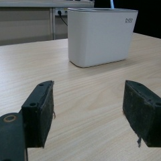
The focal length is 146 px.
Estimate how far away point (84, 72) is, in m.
0.30
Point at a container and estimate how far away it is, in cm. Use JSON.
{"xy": [101, 35], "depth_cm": 28.9}
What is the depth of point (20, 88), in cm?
23.4
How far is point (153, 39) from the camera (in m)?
0.59
